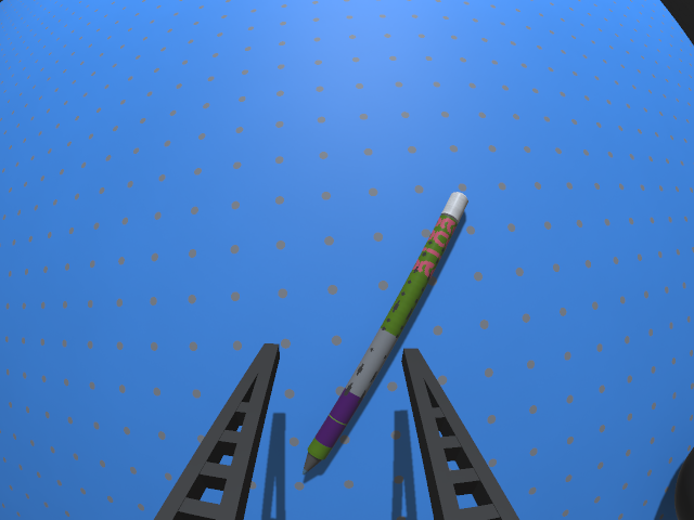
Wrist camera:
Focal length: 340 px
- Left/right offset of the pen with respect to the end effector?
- 16 mm to the right.
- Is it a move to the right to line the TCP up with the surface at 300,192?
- No.
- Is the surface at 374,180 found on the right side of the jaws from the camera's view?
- Yes.
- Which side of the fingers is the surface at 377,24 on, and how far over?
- 20 mm to the right.
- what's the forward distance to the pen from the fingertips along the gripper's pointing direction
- 12 mm.
